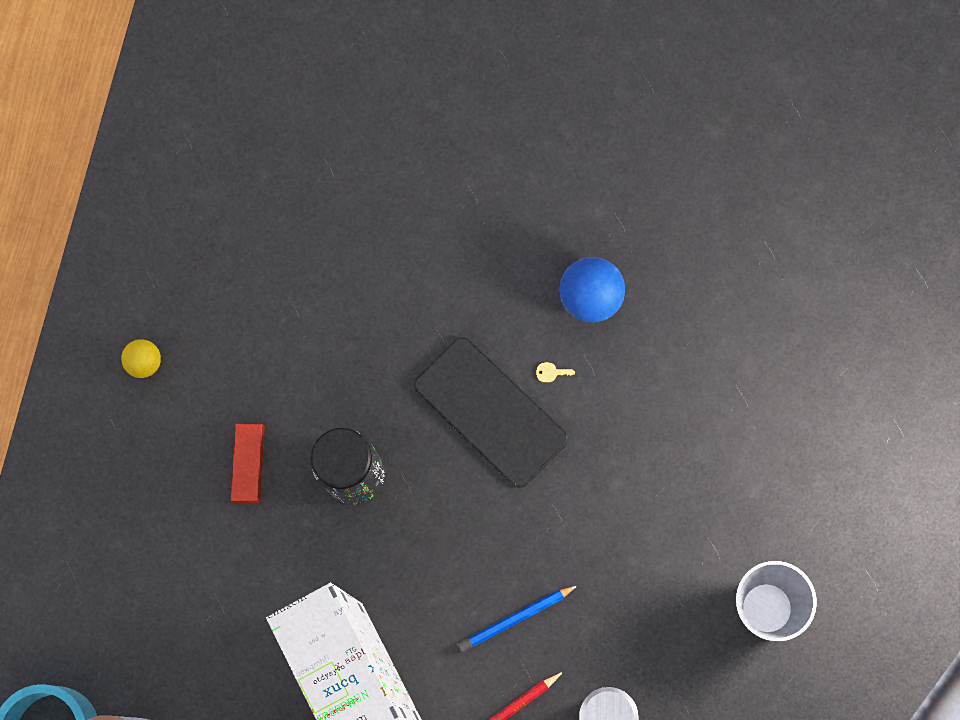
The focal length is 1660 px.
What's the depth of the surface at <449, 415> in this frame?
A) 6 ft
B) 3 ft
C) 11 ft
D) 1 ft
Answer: A
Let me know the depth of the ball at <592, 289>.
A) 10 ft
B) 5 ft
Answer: B
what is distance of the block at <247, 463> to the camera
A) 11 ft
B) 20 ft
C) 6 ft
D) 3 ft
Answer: C
